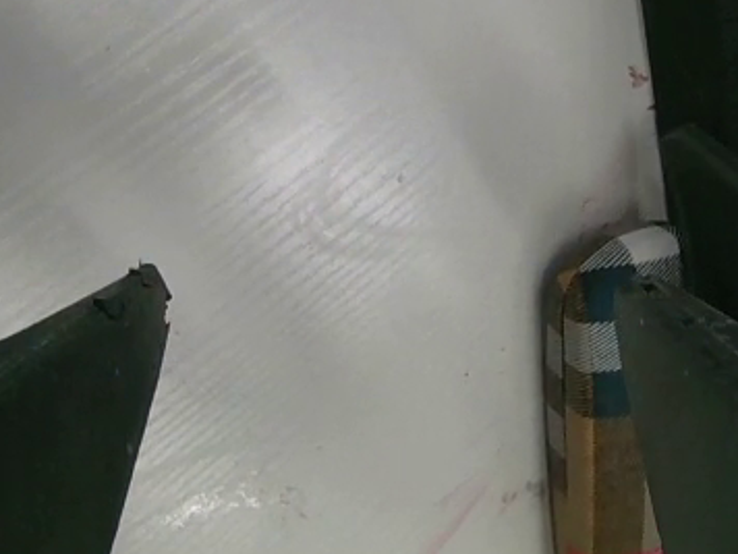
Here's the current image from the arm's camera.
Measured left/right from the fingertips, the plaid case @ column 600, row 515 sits 6.5 centimetres right.
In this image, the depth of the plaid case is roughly 27.4 centimetres.
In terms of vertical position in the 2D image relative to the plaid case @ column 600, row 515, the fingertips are further up.
